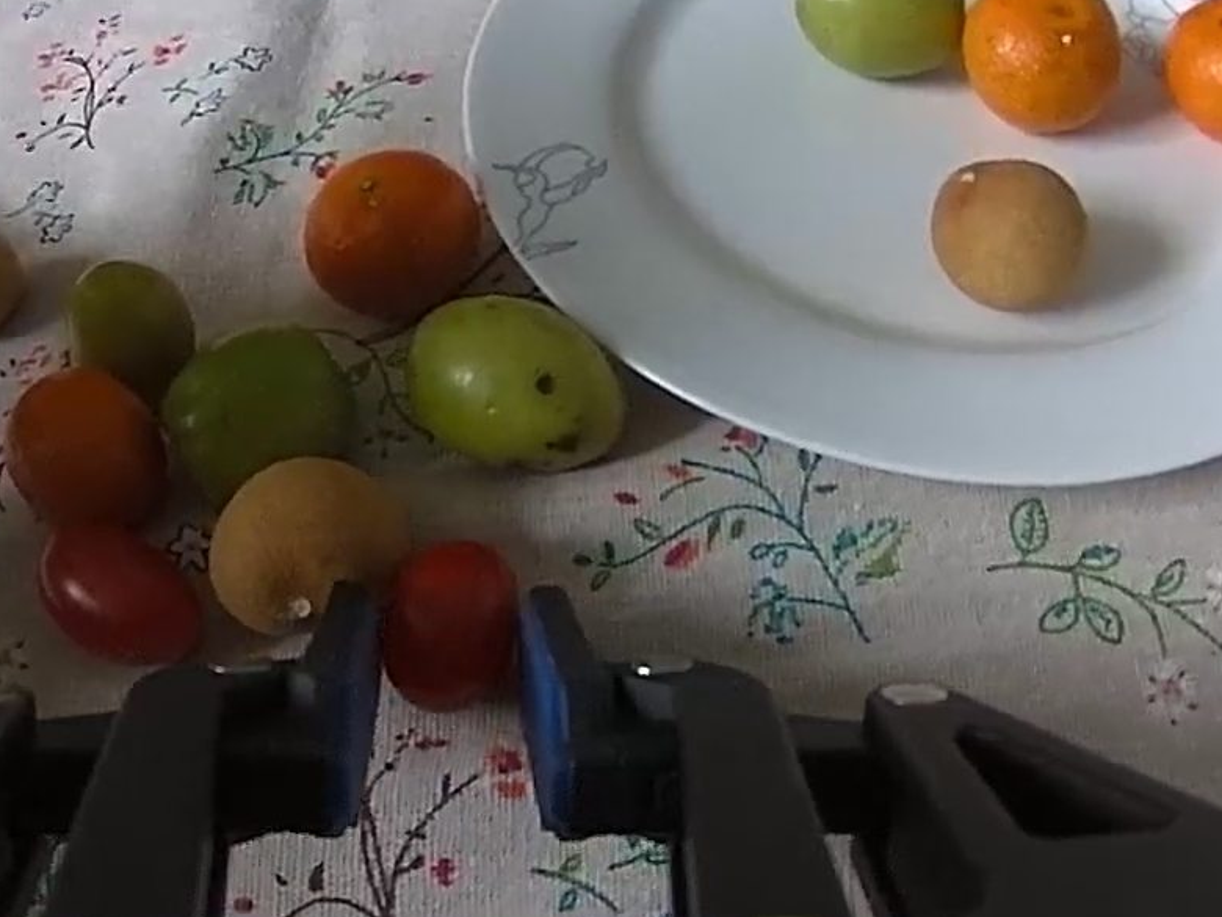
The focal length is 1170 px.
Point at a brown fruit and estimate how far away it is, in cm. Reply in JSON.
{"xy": [1006, 232], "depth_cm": 17.8}
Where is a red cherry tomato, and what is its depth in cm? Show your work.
Pixel: (450, 618)
Edges: (449, 541), (449, 710)
Span in pixels = 710 - 541 = 169 px
Real span ≈ 2.4 cm
Distance = focal length × real span / span in pixels = 1170 × 2.4 / 169 = 16.6 cm
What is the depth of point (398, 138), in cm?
26.1
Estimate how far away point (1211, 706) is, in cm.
14.0
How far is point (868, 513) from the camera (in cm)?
17.6
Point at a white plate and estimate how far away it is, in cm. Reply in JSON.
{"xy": [773, 287], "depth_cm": 20.5}
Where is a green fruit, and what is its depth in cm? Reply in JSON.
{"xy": [879, 11], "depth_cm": 22.3}
